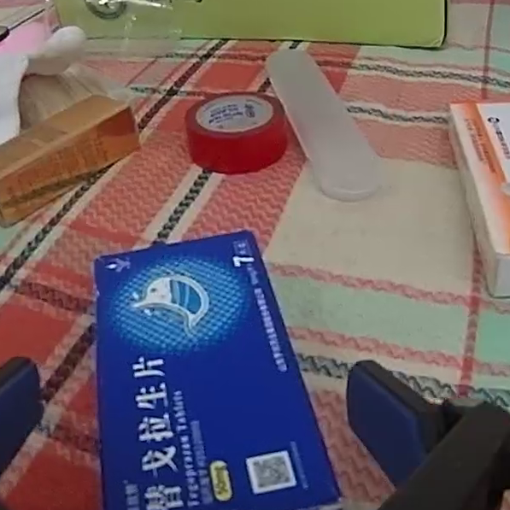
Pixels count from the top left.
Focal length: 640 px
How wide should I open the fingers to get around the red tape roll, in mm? 46 mm
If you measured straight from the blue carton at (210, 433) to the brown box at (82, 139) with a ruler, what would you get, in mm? 171 mm
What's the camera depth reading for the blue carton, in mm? 154 mm
